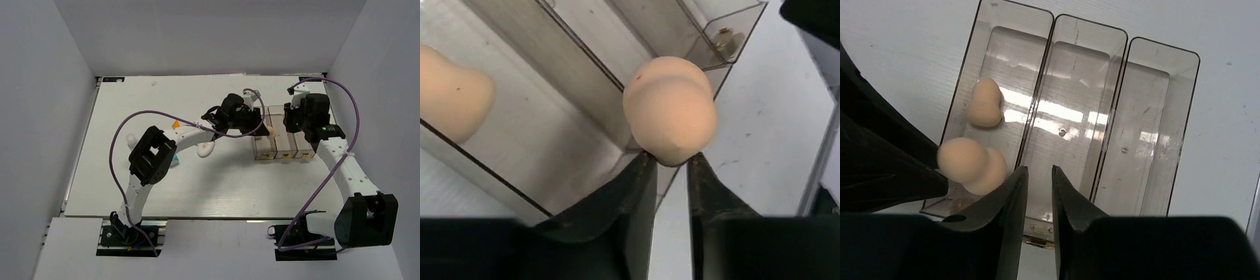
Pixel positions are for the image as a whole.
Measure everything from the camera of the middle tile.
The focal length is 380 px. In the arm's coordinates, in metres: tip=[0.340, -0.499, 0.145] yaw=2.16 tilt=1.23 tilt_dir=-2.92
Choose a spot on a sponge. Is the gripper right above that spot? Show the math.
Sponge: pixel (670, 108)
Going straight down, the gripper lands at: (538, 169)
Error right in the picture ≈ -0.014 m (measured parallel to the ground, though from here the point appears right of the landing spot)
Error up in the picture ≈ 0.017 m
Picture right, in the arm's axes = (cos(yaw), sin(yaw)) = (cos(2.16), sin(2.16)) = (-0.556, 0.831)
Picture up, in the arm's axes = (-sin(yaw), cos(yaw)) = (-0.831, -0.556)
Move = error right × picture right + error up × picture up = -0.014 × (-0.556, 0.831) + 0.017 × (-0.831, -0.556) = (-0.006, -0.021) m
New position = tip + move = (0.340, -0.499) + (-0.006, -0.021) = (0.334, -0.520) m
Distance to move = √((-0.006)² + (-0.021)²) = 0.022 m
Lined up (within 0.02 m)? 0.022 ≥ 0.02, so no
